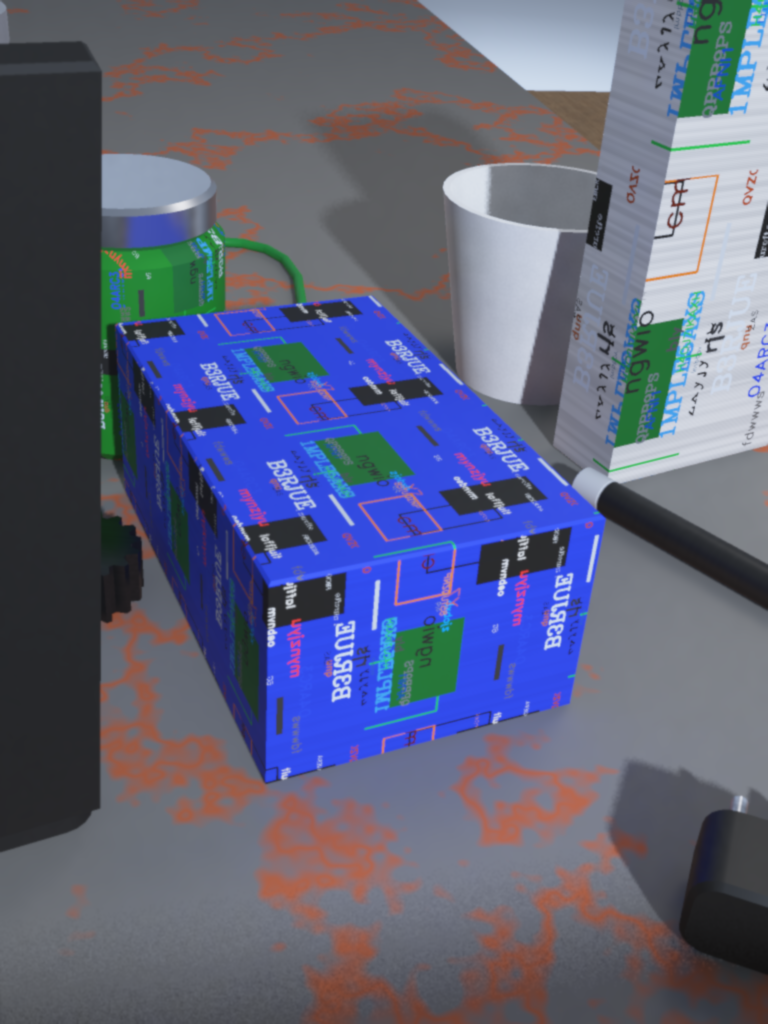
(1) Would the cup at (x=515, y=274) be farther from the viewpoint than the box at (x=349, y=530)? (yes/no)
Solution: yes
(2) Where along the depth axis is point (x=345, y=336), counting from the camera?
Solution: 15.9 in, roughly.
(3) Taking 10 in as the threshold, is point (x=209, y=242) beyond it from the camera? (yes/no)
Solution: yes
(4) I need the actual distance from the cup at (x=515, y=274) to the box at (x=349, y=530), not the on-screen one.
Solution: I get 8.2 in.
